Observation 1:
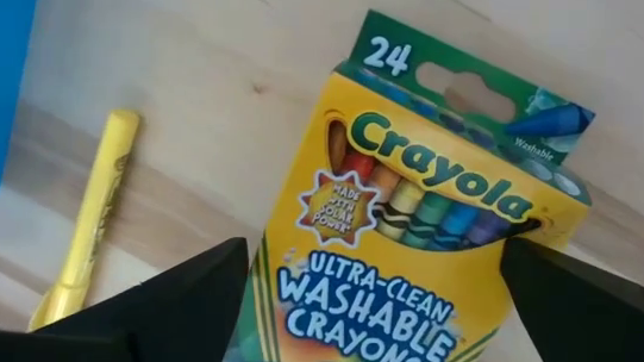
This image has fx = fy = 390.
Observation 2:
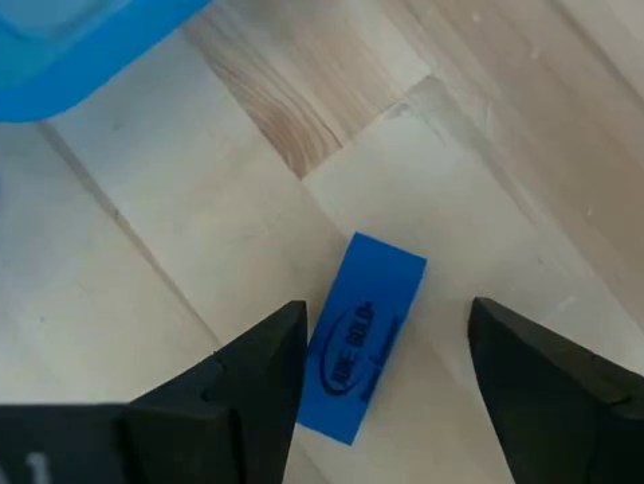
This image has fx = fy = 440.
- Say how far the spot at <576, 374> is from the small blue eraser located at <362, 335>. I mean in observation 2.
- approx. 5.1 cm
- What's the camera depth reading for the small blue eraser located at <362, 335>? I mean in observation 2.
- approx. 10.6 cm
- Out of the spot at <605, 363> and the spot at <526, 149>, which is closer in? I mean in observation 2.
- the spot at <605, 363>
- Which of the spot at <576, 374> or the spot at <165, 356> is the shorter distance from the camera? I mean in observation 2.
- the spot at <576, 374>
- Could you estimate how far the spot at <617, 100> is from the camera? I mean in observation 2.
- approx. 10.4 cm
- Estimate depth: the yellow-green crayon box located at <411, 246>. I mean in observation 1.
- approx. 10.2 cm
